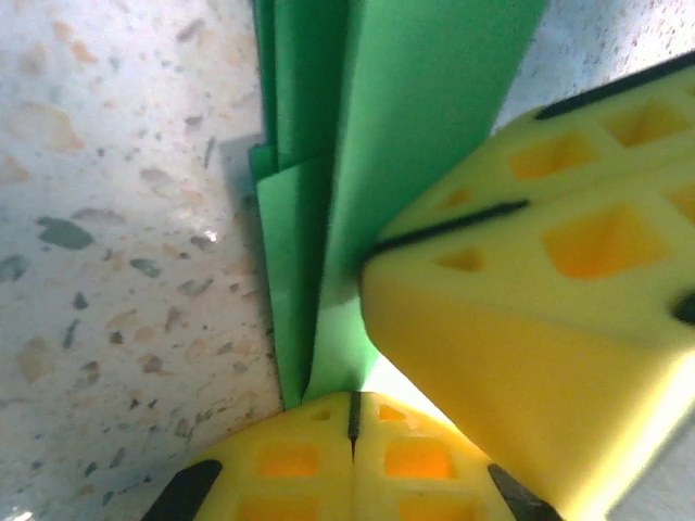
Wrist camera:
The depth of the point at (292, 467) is 71 mm.
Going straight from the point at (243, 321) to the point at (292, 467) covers 27 mm.
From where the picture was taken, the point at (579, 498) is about 48 mm away.
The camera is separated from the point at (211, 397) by 66 mm.
